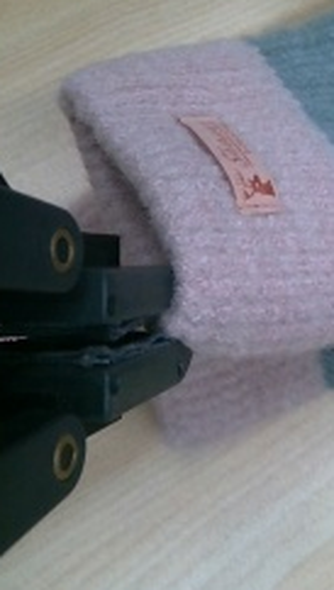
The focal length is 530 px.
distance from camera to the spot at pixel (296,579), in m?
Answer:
I'd say 0.163m.
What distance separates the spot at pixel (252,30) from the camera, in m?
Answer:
Its depth is about 0.178m.
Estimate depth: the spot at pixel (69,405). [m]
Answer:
The spot at pixel (69,405) sits about 0.077m away.
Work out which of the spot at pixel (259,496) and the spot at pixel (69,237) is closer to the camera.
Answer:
The spot at pixel (69,237) is closest.
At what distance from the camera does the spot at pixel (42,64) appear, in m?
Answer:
Its depth is about 0.168m.
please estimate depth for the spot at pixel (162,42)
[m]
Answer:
0.174m from the camera.
